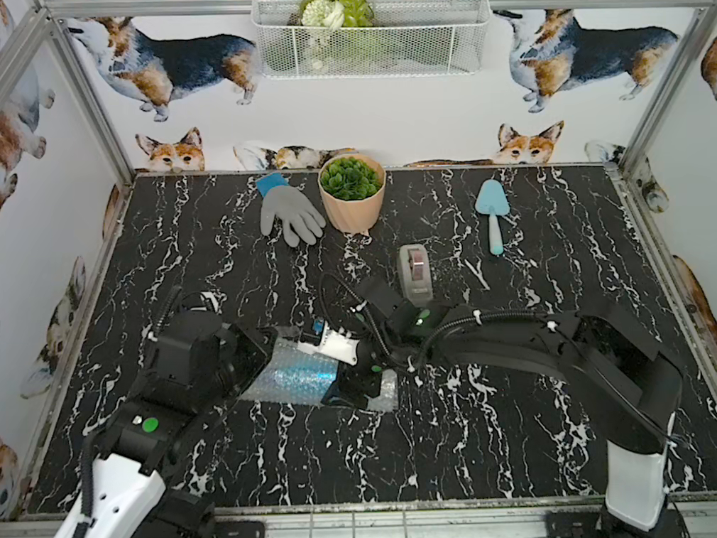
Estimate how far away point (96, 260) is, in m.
1.146
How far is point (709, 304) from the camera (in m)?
1.026
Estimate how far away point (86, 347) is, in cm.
96.5
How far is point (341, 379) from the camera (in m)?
0.771
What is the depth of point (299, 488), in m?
0.809
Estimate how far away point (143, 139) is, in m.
1.212
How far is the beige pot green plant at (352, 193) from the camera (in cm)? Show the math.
True size ~ 12.4 cm
Endpoints: (320, 193), (383, 193)
Apparent size = 383 - 320 = 63 px
Focal length ~ 530 px
Depth = focal length * true size / apparent size = 530 * 12.4 / 63 = 104.3 cm
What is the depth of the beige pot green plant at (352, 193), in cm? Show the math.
True size ~ 16.5 cm
Endpoints: (352, 153), (352, 233)
Apparent size = 233 - 153 = 80 px
Depth = focal length * true size / apparent size = 530 * 16.5 / 80 = 109.3 cm
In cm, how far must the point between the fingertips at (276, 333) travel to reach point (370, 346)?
14.1
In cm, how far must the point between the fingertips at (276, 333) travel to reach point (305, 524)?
28.5
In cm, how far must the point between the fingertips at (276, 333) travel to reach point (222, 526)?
28.8
